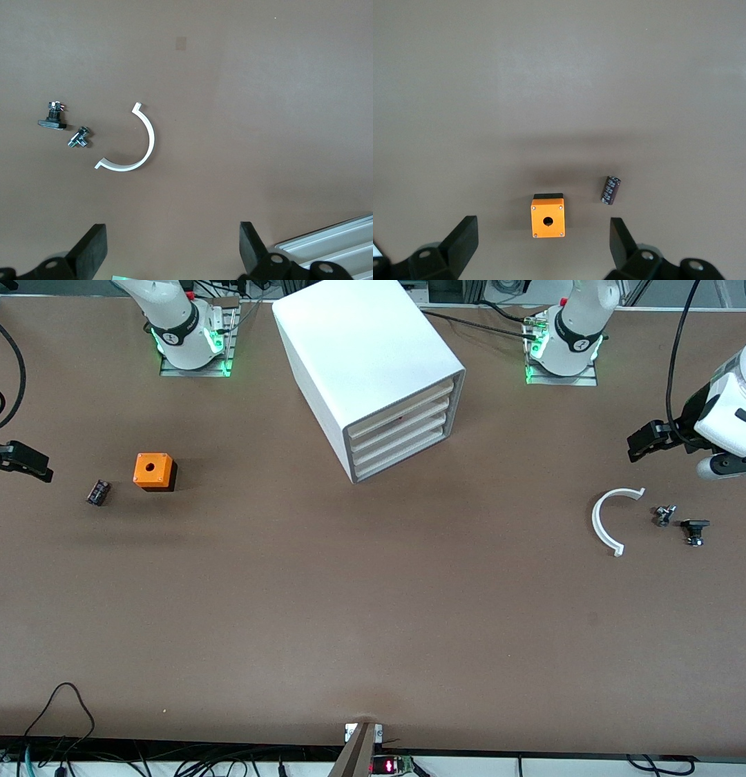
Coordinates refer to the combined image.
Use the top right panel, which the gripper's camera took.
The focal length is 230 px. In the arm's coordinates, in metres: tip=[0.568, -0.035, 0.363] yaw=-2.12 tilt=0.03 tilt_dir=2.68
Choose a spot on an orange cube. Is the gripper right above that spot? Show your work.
Orange cube: at (547, 218)
Going straight down, the gripper lands at: (554, 144)
Error right in the picture ≈ -0.017 m
Error up in the picture ≈ -0.162 m
Picture right, in the arm's axes = (cos(yaw), sin(yaw)) = (cos(-2.12), sin(-2.12)) = (-0.522, -0.853)
Picture up, in the arm's axes = (-sin(yaw), cos(yaw)) = (0.853, -0.522)
Move = error right * picture right + error up * picture up = -0.017 * (-0.522, -0.853) + (-0.162) * (0.853, -0.522) = (-0.129, 0.099) m
Goal = tip + move = (0.568, -0.035) + (-0.129, 0.099) = (0.439, 0.064) m
Distance to move = sqrt((-0.129)^2 + 0.099^2) = 0.163 m
Lined up (within 0.02 m)? 0.163 >= 0.02, so no
